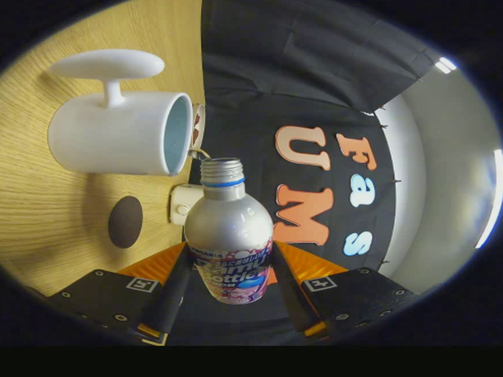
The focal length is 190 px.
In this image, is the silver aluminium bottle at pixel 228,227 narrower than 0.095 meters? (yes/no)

yes

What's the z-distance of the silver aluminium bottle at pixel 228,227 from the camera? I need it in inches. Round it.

4 inches

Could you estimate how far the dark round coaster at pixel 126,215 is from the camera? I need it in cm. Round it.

28 centimeters

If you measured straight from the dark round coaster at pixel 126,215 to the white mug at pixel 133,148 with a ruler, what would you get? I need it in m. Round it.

0.23 meters

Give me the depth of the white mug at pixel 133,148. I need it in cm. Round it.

10 centimeters

